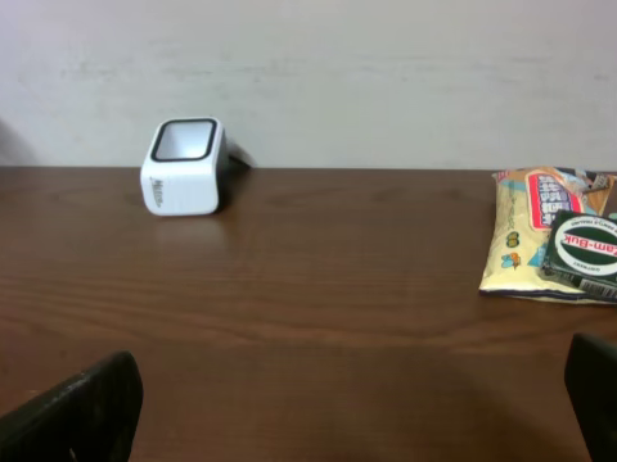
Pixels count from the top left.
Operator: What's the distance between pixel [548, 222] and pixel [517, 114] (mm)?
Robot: 236 millimetres
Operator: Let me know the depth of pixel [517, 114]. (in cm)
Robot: 52.8 centimetres
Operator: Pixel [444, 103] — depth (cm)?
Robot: 53.6 centimetres
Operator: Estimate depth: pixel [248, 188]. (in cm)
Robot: 57.3 centimetres
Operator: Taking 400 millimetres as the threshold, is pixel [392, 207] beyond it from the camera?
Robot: yes
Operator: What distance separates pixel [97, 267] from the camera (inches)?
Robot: 17.1 inches
